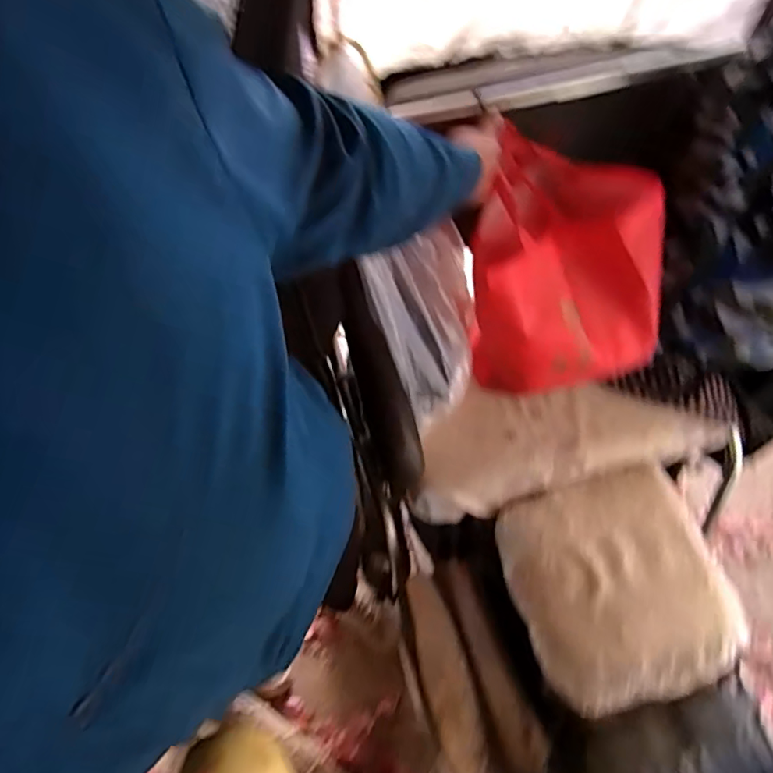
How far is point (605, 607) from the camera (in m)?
0.727
